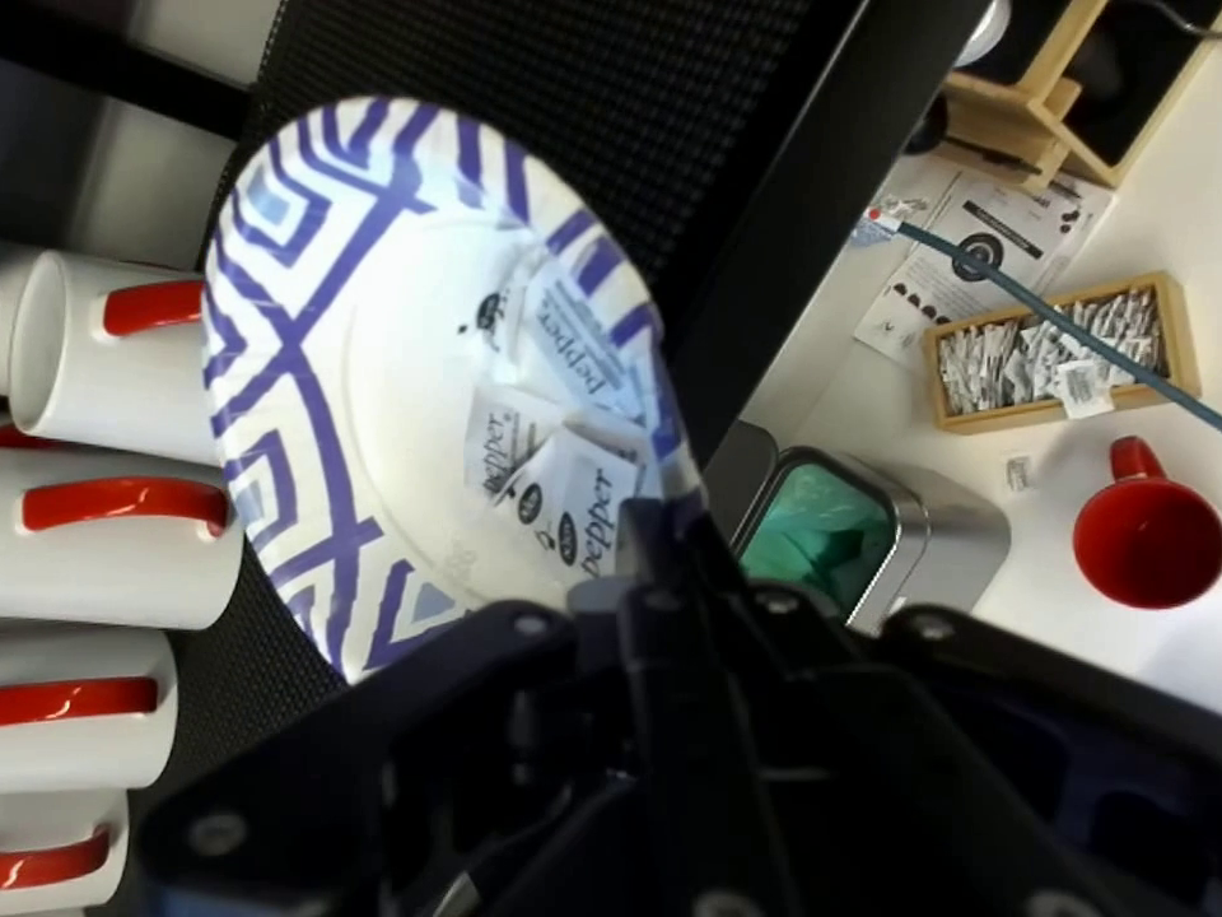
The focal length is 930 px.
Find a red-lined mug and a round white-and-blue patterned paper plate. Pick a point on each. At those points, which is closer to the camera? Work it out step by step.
Red-lined mug: pixel (1148, 533), depth ≈ 67.4 cm
Round white-and-blue patterned paper plate: pixel (390, 208), depth ≈ 18.8 cm
Compare the depths: 18.8 < 67.4
Answer: round white-and-blue patterned paper plate
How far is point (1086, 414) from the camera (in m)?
0.73
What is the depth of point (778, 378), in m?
0.93
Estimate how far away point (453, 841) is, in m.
0.11
